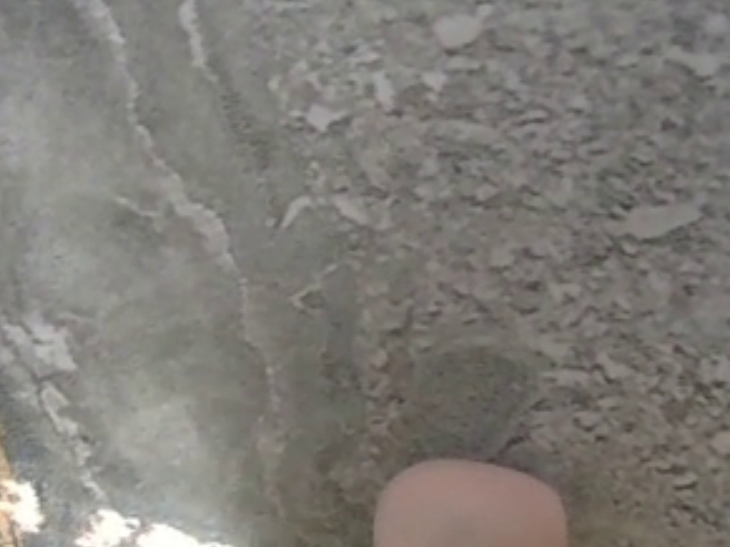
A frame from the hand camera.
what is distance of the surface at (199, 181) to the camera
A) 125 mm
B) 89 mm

B

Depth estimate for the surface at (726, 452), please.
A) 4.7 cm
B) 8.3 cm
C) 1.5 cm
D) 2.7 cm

B

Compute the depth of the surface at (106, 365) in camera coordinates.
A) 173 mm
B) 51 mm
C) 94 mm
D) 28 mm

C

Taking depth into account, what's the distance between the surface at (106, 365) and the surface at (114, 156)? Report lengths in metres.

0.020 m

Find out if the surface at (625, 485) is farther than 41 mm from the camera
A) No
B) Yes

B

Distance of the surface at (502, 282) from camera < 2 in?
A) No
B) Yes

A

